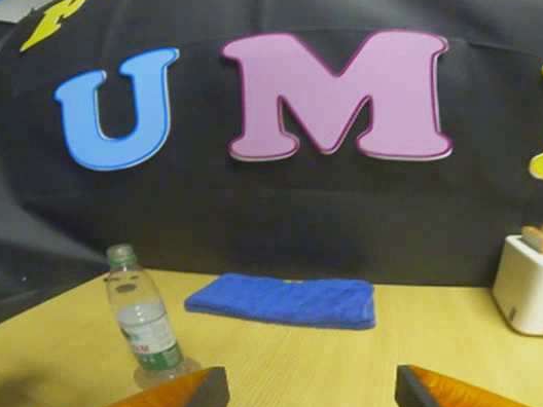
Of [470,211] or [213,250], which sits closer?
[470,211]

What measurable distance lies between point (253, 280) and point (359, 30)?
0.592 meters

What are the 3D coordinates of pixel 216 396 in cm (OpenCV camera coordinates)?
(-2.7, 9.5, 12.1)

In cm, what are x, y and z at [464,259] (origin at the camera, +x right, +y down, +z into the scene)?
(38.5, 11.6, 56.8)

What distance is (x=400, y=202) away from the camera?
0.567 metres

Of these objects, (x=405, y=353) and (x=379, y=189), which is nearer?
(x=405, y=353)

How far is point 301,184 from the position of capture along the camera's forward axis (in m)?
0.603

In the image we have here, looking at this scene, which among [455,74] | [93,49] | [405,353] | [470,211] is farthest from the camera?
[93,49]

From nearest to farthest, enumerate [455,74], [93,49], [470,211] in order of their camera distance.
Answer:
[455,74] → [470,211] → [93,49]

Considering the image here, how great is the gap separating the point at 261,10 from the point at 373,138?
0.356 metres

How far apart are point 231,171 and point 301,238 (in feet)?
0.665

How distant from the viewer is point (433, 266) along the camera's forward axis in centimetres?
59.1

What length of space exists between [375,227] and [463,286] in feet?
0.824

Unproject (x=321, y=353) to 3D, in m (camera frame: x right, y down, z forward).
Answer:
(0.070, 0.248, 0.432)

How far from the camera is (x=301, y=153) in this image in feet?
1.923

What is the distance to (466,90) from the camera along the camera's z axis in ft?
1.549

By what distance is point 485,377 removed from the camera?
0.310 m

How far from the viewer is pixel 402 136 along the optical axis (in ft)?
1.730

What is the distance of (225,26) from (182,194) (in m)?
0.400

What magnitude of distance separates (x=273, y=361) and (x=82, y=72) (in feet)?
2.659

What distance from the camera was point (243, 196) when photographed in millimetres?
640

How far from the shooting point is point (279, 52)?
21.67 inches
